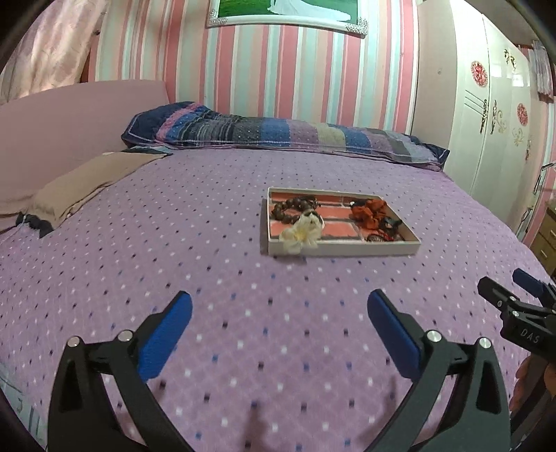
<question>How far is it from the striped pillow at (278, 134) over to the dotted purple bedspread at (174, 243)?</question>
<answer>95.1 centimeters</answer>
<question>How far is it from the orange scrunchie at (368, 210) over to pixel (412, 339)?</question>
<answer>45.6 centimeters</answer>
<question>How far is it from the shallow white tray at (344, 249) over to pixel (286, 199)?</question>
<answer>25.1 centimeters</answer>
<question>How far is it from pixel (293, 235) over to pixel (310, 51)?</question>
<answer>175.4 centimeters</answer>
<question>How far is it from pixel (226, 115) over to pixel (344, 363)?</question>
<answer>172.6 centimeters</answer>
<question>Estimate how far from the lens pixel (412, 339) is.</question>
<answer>6.2 centimeters</answer>
